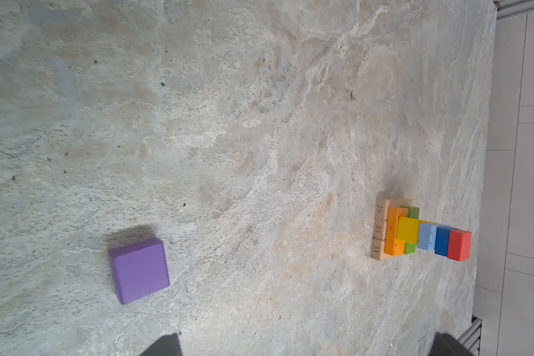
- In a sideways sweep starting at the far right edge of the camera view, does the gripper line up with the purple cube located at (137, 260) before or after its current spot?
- After.
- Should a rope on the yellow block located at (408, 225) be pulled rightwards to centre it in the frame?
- No.
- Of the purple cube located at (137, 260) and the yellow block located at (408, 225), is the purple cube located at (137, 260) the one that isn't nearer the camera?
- No.
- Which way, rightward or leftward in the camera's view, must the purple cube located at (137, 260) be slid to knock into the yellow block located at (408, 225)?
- Rightward.
